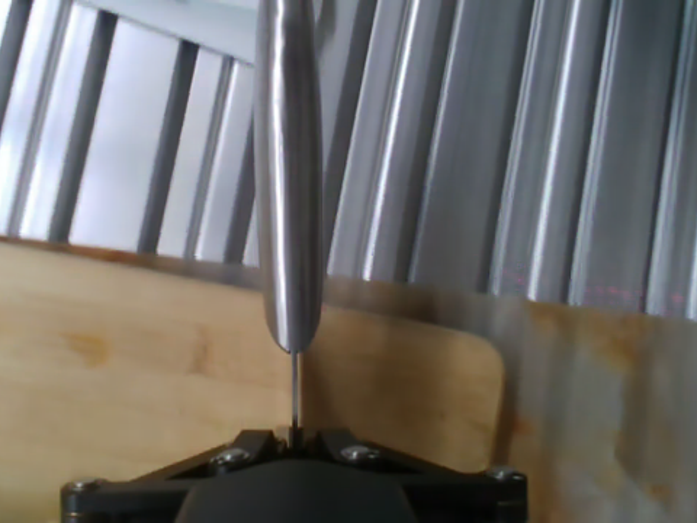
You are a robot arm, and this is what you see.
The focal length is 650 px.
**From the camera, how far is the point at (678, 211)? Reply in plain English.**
Its depth is about 0.330 m.

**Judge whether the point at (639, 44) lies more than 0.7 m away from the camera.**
No.

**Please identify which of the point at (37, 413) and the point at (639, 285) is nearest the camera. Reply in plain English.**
Looks like the point at (37, 413).

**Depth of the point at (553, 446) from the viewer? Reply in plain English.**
Looks like 0.312 m.

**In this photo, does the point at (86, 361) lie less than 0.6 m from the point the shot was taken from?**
Yes.

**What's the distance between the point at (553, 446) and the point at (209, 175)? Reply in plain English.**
My estimate is 0.204 m.

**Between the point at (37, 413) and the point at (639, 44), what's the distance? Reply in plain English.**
It comes to 0.329 m.

